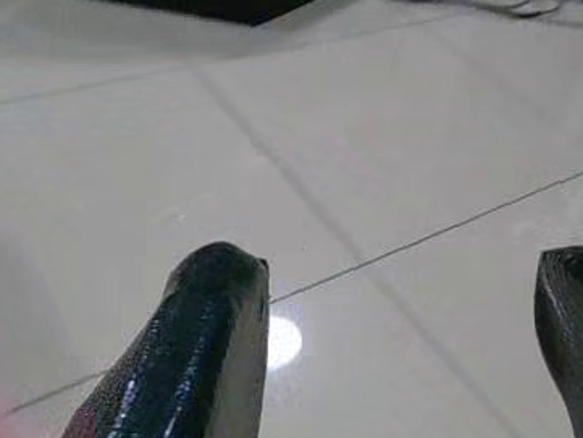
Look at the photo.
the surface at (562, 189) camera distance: 972 mm
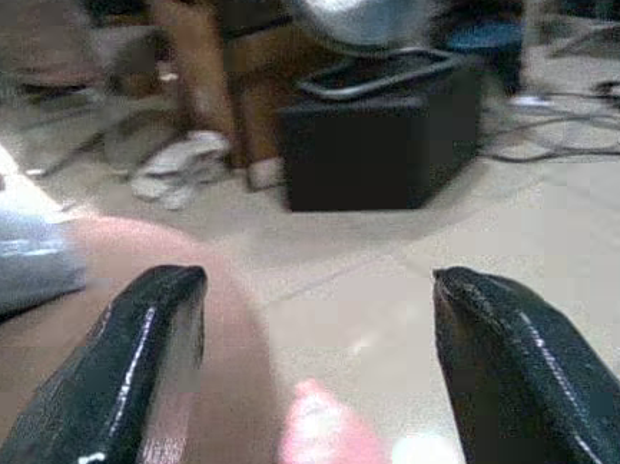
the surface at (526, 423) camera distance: 68 mm
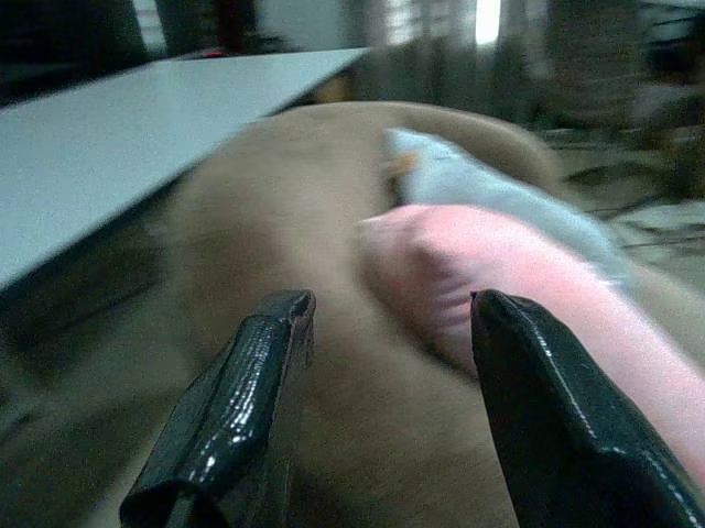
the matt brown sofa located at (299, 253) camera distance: 392 mm
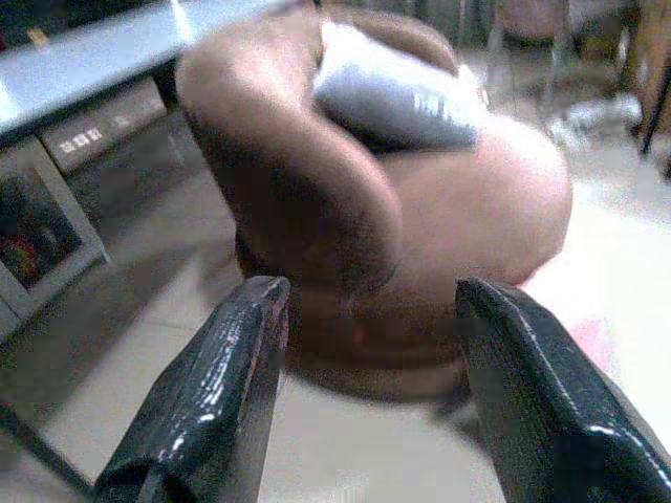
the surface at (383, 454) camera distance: 817 mm
